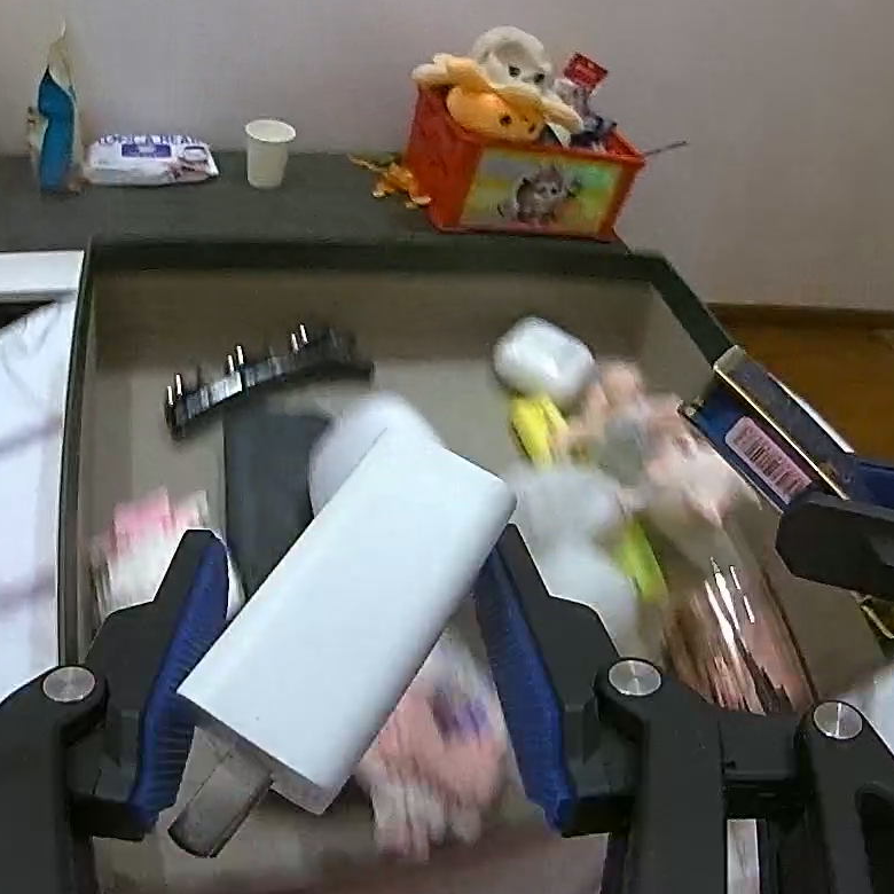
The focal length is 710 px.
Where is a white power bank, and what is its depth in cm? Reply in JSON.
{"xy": [349, 610], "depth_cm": 8.2}
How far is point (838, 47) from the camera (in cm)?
119.4
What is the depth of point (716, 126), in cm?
130.0
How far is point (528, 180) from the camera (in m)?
1.01
